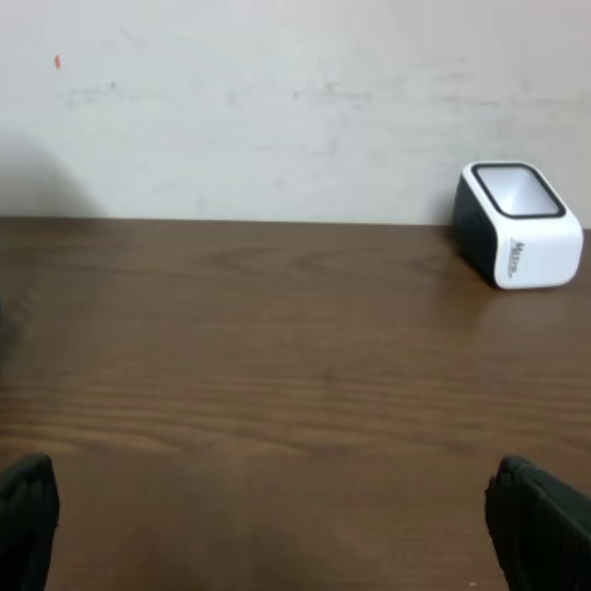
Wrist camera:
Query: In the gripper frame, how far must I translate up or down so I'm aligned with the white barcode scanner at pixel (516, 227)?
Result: Down 8.1cm.
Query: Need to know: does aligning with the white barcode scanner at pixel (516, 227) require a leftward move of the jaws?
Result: No.
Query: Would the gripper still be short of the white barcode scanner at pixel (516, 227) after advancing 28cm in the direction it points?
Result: Yes.
